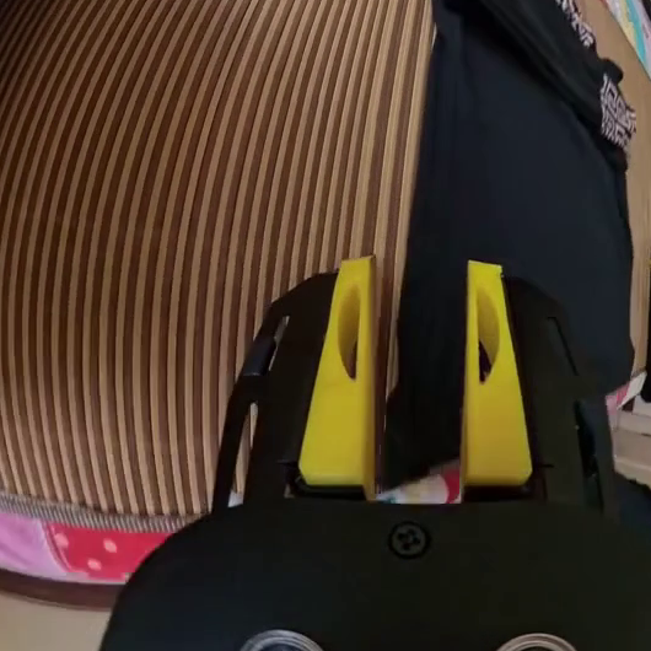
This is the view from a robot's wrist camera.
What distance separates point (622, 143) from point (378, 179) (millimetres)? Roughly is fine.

~462mm

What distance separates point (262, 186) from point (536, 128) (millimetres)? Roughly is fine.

~274mm

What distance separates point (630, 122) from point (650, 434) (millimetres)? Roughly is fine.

~2511mm

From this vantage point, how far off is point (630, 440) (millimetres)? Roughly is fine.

~1669mm

